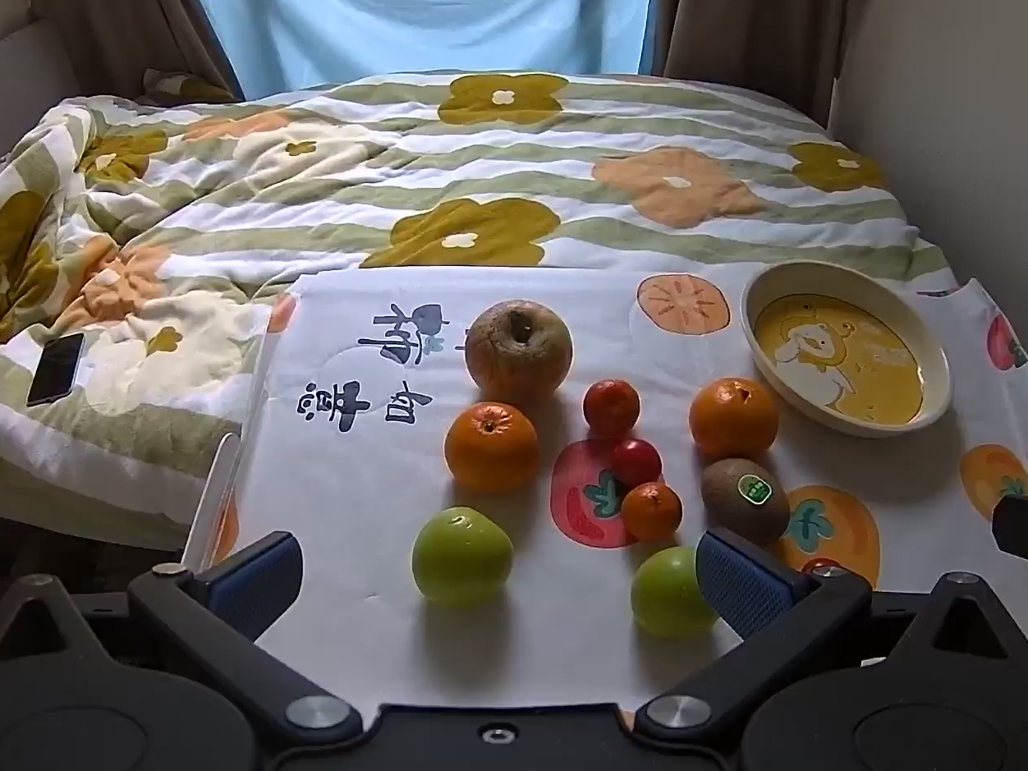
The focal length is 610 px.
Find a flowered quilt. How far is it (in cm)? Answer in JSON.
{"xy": [426, 173], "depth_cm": 104.6}
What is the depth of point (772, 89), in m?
1.407
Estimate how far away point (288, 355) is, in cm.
47.4
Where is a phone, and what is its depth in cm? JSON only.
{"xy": [55, 369], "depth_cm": 72.4}
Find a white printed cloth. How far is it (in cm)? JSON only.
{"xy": [362, 542], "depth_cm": 36.7}
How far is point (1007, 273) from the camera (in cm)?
83.3
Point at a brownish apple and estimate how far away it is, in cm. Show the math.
Location: (517, 351)
Opposite edges: (466, 337), (569, 369)
Span in pixels = sqrt((569 - 466)**2 + (369 - 337)**2) = 108 px
Real span ~ 7.3 cm
Depth = focal length * real span / span in pixels = 610 * 7.3 / 108 = 41.2 cm
